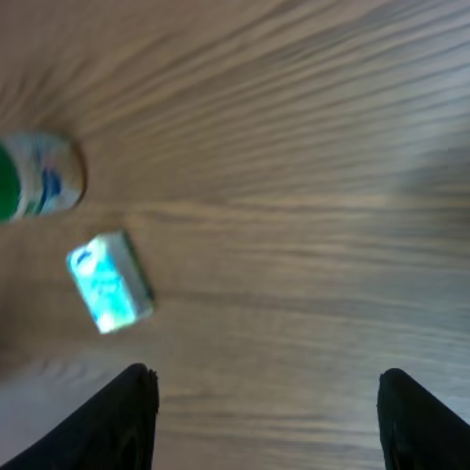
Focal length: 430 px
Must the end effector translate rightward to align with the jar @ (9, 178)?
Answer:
no
